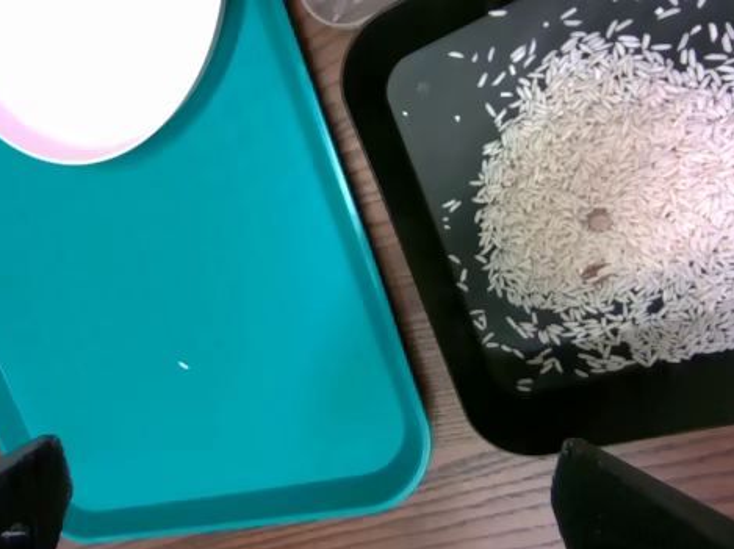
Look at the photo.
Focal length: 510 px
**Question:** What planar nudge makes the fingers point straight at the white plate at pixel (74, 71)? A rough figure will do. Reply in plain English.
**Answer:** Adjust 13 centimetres to the left and 6 centimetres up.

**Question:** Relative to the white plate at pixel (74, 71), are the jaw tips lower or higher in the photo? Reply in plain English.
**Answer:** In the photo, the jaw tips appear lower than the white plate at pixel (74, 71).

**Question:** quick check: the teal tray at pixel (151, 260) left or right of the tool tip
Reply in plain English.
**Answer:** Left.

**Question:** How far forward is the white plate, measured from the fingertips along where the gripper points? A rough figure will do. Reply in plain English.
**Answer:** 23 centimetres in the pointing direction.

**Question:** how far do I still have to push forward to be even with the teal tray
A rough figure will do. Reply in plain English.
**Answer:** About 20 centimetres, forward only.

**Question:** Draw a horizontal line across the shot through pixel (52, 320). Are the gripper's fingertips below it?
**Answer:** Yes.

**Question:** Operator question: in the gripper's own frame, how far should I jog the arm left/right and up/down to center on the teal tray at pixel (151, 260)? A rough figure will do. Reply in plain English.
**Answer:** The sideways and vertical offset from the gripper's axis to the teal tray at pixel (151, 260) is 9 centimetres to the left and 4 centimetres down.

